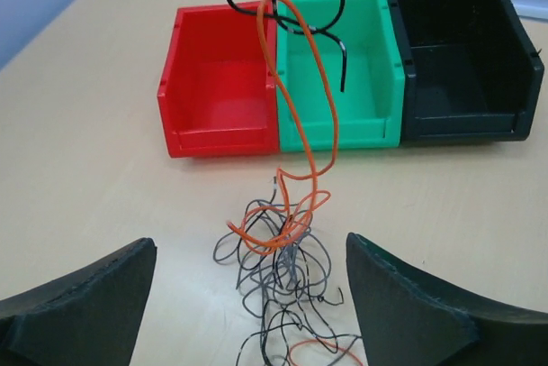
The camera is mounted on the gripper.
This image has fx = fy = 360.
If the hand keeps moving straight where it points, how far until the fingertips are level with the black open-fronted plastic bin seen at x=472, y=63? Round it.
~31 cm

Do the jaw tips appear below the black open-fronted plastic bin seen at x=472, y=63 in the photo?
yes

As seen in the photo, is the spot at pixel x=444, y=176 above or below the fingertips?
above

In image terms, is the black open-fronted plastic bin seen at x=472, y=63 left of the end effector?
no

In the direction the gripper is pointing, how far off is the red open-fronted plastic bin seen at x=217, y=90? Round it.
~31 cm

